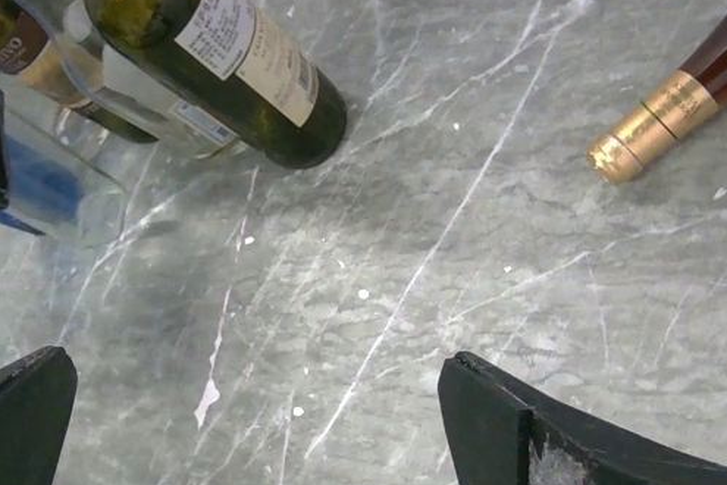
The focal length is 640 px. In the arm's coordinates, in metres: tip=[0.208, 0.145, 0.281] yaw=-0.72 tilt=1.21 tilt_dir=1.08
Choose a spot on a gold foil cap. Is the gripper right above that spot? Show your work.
Gold foil cap: at (682, 106)
Going straight down, the gripper lands at: (513, 428)
Error right in the picture ≈ 0.110 m
Error up in the picture ≈ 0.158 m
Picture right, in the arm's axes = (cos(yaw), sin(yaw)) = (cos(-0.72), sin(-0.72)) = (0.752, -0.659)
Picture up, in the arm's axes = (-sin(yaw), cos(yaw)) = (0.659, 0.752)
Move = error right × picture right + error up × picture up = 0.110 × (0.752, -0.659) + 0.158 × (0.659, 0.752) = (0.187, 0.046) m
New position = tip + move = (0.208, 0.145) + (0.187, 0.046) = (0.395, 0.191) m
Distance to move = √(0.187² + 0.046²) = 0.193 m
Lined up (within 0.02 m)? 0.193 ≥ 0.02, so no
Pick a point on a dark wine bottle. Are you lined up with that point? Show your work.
Dark wine bottle: at (175, 16)
Going straight down, the gripper lands at: (513, 428)
Error right in the picture ≈ -0.111 m
Error up in the picture ≈ 0.205 m
Picture right, in the arm's axes = (cos(yaw), sin(yaw)) = (cos(-0.72), sin(-0.72)) = (0.752, -0.659)
Picture up, in the arm's axes = (-sin(yaw), cos(yaw)) = (0.659, 0.752)
Move = error right × picture right + error up × picture up = -0.111 × (0.752, -0.659) + 0.205 × (0.659, 0.752) = (0.052, 0.227) m
New position = tip + move = (0.208, 0.145) + (0.052, 0.227) = (0.260, 0.372) m
Distance to move = √(0.052² + 0.227²) = 0.233 m
Lined up (within 0.02 m)? 0.233 ≥ 0.02, so no
